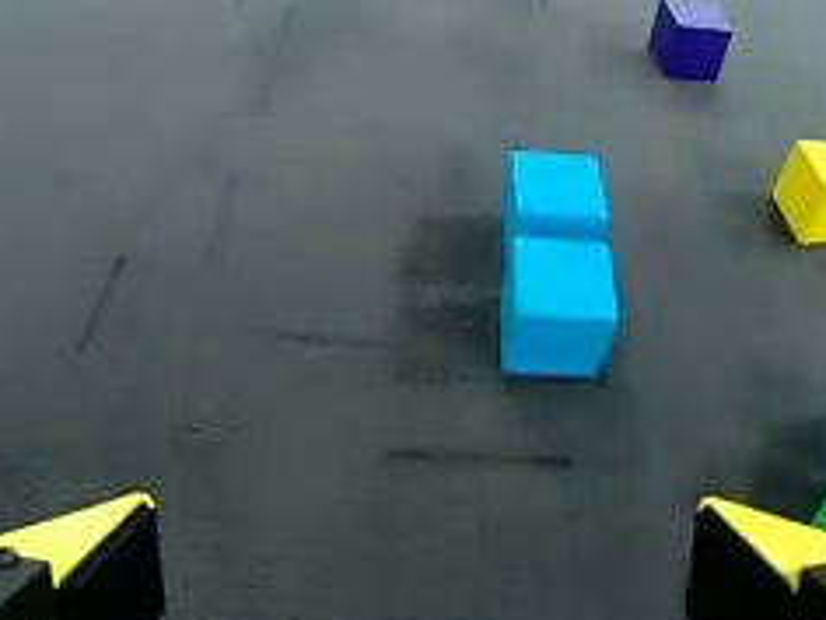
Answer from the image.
Which sits closer to the frame's left border: the blue cube @ x=554, y=320 or the purple cube @ x=687, y=22?
[a] the blue cube [b] the purple cube
a

To slide the blue cube @ x=554, y=320 horizontally in the image until it touches the purple cube @ x=687, y=22, which way does the blue cube @ x=554, y=320 move, left or right?
[a] right [b] left
a

Suppose a depth sensor read the purple cube @ x=687, y=22 as exactly as far away as the blue cube @ x=554, y=320, and the reading for the blue cube @ x=554, y=320 was accurate. Was the reading for the purple cube @ x=687, y=22 too low or too high?
[a] too high [b] too low
b

